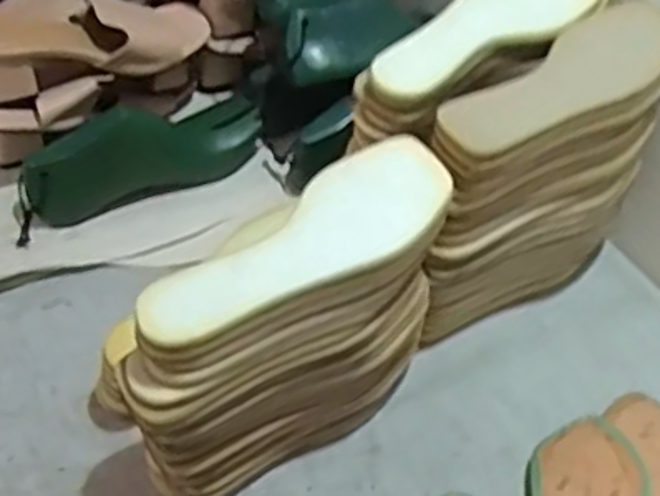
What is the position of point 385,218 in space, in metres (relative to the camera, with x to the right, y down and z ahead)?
(0.037, -0.020, 0.619)

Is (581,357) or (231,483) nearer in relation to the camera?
(231,483)

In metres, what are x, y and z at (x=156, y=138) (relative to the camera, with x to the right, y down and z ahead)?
(-0.166, -0.105, 0.877)

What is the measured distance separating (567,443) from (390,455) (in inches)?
5.54

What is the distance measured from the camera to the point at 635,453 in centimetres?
70.4

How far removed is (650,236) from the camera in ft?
2.884

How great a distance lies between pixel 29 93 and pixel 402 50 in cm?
36.4

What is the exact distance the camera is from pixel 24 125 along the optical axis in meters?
0.855

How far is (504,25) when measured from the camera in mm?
747

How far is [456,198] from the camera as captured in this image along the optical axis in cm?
68.2

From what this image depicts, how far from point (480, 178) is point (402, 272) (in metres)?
0.094

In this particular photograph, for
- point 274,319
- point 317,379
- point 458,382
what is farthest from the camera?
point 458,382

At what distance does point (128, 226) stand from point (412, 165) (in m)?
0.335

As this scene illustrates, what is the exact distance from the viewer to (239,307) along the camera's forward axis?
0.576 metres

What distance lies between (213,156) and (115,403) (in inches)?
11.16

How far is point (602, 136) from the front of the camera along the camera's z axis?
0.737m

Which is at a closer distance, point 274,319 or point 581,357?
point 274,319

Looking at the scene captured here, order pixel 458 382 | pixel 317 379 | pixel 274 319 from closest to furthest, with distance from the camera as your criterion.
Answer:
pixel 274 319, pixel 317 379, pixel 458 382

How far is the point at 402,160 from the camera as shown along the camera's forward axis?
0.653 metres

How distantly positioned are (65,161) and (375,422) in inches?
14.29

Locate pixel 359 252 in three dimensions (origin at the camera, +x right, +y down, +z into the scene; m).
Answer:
(0.019, 0.003, 0.606)

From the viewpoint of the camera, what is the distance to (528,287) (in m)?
0.845
